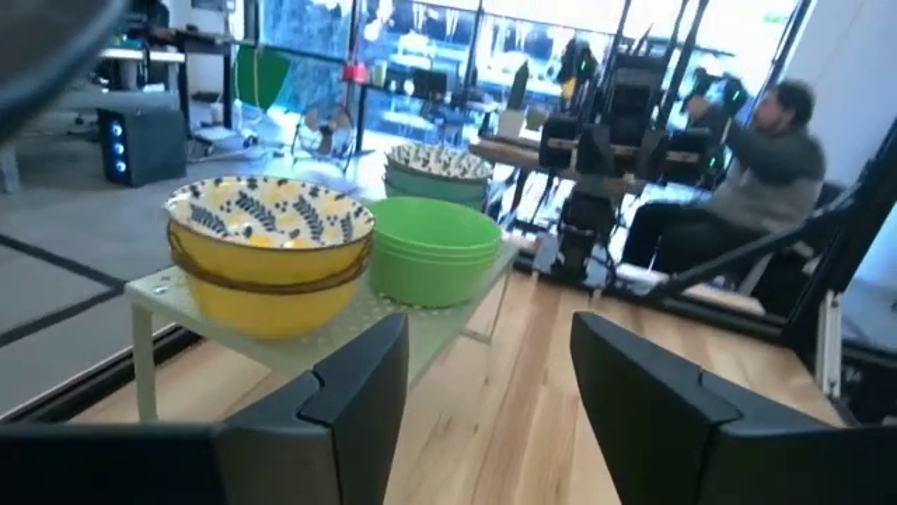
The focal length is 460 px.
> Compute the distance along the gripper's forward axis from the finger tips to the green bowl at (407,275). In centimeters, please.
22.3
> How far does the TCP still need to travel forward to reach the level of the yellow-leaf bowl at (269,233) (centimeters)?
22.4
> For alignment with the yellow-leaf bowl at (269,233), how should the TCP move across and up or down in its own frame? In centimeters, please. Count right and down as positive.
-14.5, 4.3
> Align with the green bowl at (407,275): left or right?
left
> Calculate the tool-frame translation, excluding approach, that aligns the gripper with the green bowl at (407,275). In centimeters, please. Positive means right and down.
-4.5, 7.5
